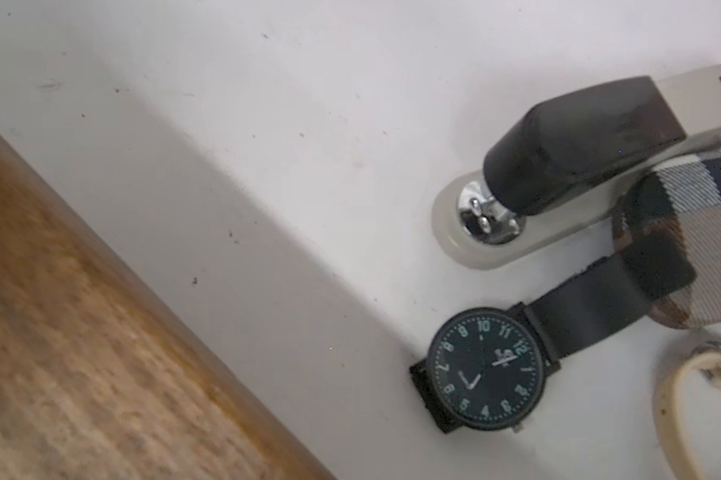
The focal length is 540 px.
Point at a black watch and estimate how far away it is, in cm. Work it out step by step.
Location: (495, 350)
Edges: (431, 414), (651, 234)
Size in pixels = √((651 − 431)² + (414 − 234)²) = 284 px
True size ≈ 9.8 cm
Depth = focal length × true size / size in pixels = 540 × 9.8 / 284 = 18.6 cm
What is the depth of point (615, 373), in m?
0.21
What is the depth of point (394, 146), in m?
0.23
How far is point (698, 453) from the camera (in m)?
0.21
